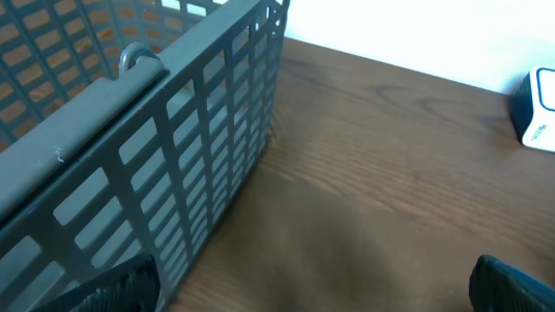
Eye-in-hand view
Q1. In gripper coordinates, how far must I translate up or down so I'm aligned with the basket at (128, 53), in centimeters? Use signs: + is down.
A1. -5.0

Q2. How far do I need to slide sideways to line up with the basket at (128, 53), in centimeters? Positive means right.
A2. -7.1

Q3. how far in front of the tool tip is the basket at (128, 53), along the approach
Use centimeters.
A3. 6.4

